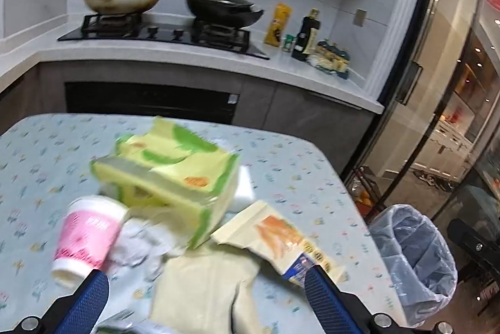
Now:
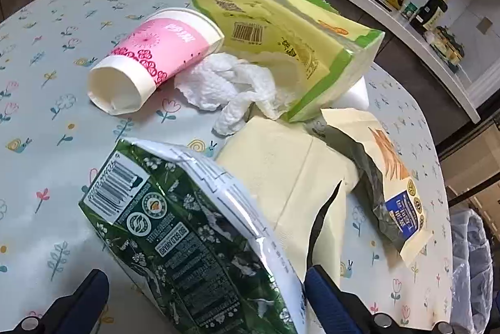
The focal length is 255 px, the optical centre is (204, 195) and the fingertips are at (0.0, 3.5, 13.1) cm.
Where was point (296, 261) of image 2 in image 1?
out of view
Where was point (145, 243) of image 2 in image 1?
out of view
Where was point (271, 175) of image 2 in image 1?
[189, 300]
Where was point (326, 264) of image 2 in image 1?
out of view
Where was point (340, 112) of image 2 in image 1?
[227, 226]
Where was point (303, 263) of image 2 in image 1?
out of view
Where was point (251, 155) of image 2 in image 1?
[173, 292]
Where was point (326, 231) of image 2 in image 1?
[237, 320]
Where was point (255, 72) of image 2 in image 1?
[157, 232]
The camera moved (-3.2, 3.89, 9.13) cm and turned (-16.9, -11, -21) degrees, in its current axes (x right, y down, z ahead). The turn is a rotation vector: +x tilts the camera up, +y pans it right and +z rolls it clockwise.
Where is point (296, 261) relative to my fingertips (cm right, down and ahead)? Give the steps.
Same point in image 1: out of view, so can't triangulate
Depth by eye ≈ 13.8 cm
Right of the camera ≈ 5.4 cm
Down from the camera ≈ 3.8 cm
Offset = (right, down, depth) - fingertips = (5.4, 3.8, 13.8) - (0.0, 3.5, 13.1) = (5.4, 0.3, 0.7) cm
Would the fingertips close on that exact spot? no
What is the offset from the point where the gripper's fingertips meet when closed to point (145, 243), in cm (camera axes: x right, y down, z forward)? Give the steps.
Same point in image 1: out of view, so can't triangulate
Depth by eye ≈ 10.7 cm
Right of the camera = (x - centre x) × depth / focal length = (145 - 204) × 10.7 / 255 = -2.5 cm
Down from the camera = (y - centre y) × depth / focal length = (243 - 195) × 10.7 / 255 = 2.0 cm
Offset = (right, down, depth) - fingertips = (-2.5, 2.0, 10.7) - (0.0, 3.5, 13.1) = (-2.5, -1.5, -2.4) cm
Would the fingertips close on that exact spot? no
